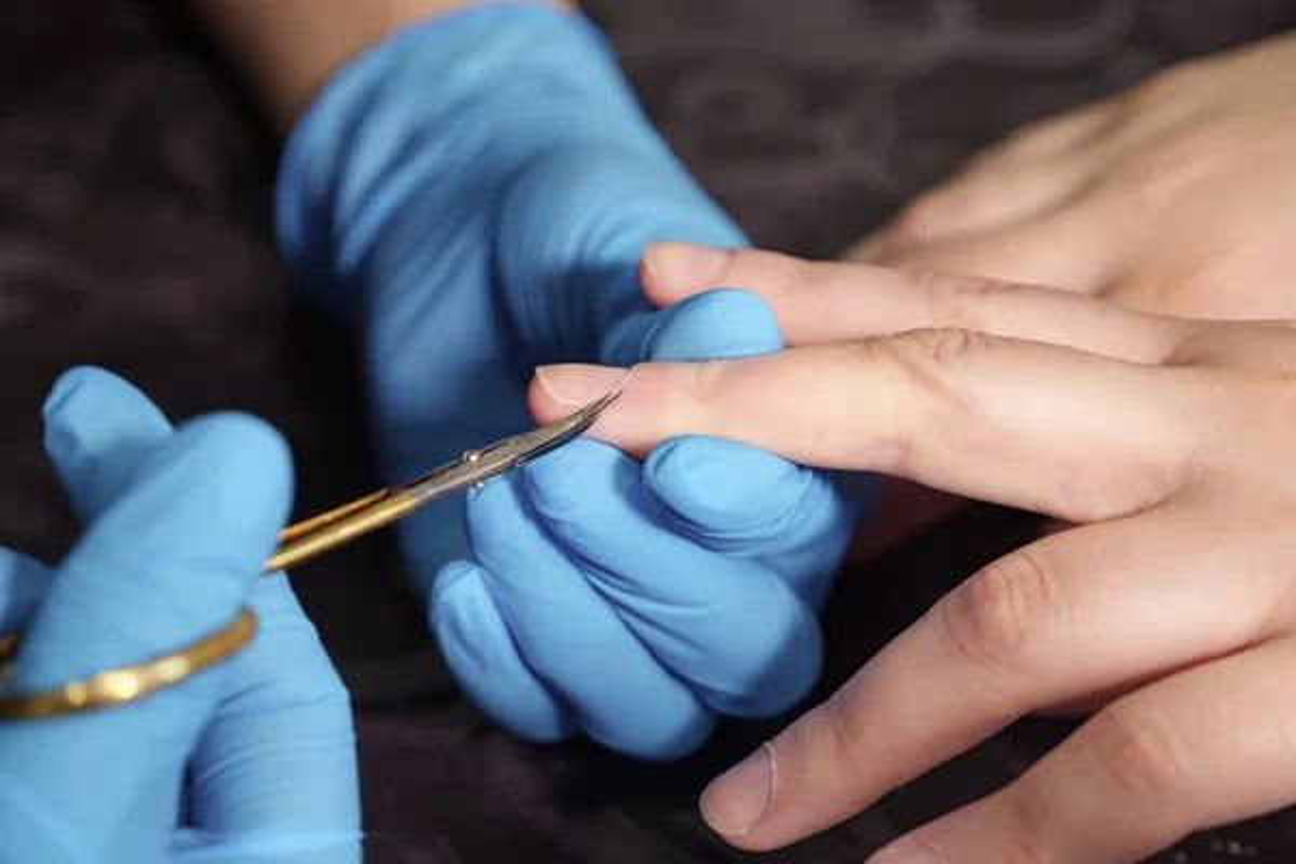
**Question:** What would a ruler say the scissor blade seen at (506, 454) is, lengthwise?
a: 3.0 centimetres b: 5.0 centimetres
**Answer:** a

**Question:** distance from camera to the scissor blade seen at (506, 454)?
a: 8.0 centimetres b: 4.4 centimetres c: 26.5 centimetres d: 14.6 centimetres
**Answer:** c

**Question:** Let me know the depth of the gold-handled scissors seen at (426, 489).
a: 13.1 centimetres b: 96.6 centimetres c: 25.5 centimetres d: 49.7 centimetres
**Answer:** c

